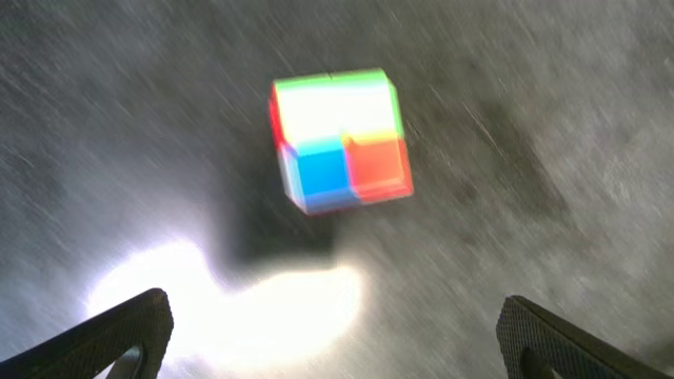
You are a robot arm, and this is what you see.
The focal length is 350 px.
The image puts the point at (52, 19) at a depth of 16.7 cm.
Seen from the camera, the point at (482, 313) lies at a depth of 21.3 cm.
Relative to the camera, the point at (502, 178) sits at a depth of 21.5 cm.
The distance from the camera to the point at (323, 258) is 19.4 cm.
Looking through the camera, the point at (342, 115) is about 15.1 cm away.
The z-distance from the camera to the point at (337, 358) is 19.6 cm.
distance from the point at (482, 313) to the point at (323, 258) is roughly 10.7 cm
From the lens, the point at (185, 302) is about 18.0 cm away.
